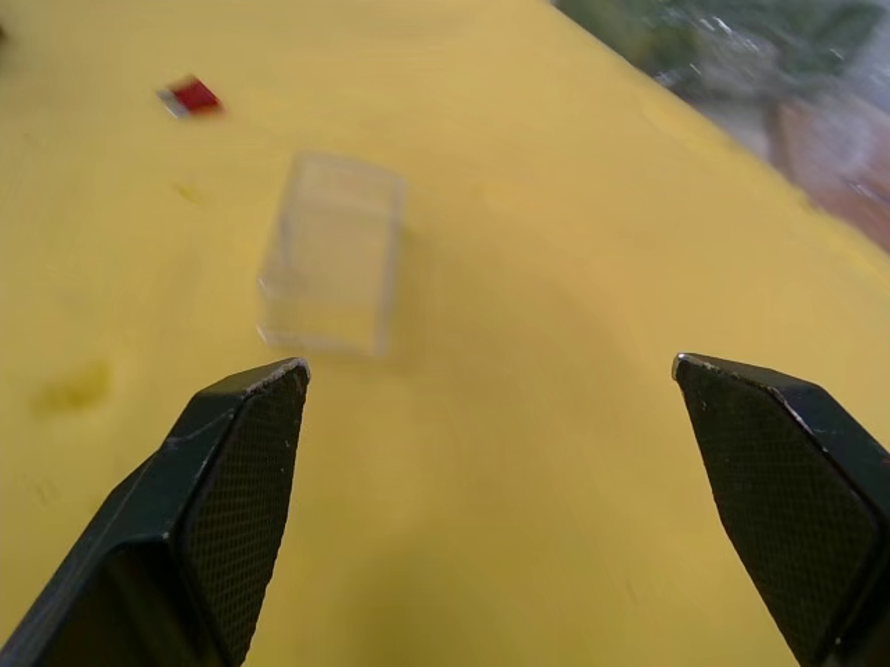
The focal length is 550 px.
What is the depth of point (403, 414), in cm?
14.5
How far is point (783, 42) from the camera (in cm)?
40.8
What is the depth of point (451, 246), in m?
0.195
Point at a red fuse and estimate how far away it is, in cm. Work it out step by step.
Pixel: (187, 97)
Edges: (169, 110), (210, 91)
Size in the image = sqrt((210 - 169)**2 + (110 - 91)**2) = 45 px
Physical size ~ 1.9 cm
Distance = focal length * physical size / size in the image = 550 * 1.9 / 45 = 23.2 cm
